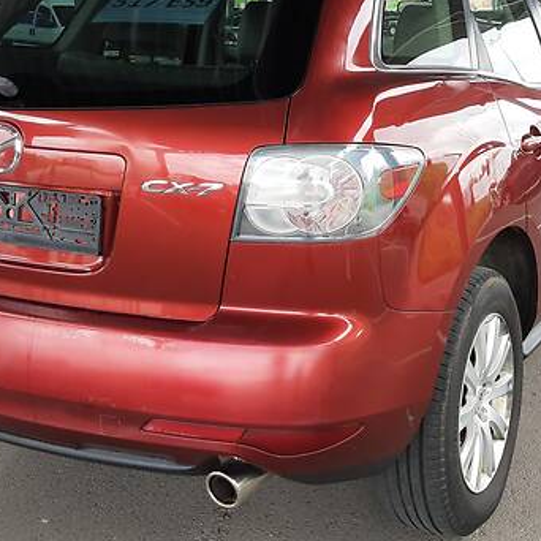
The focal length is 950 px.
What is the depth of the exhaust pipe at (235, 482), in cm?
212.4
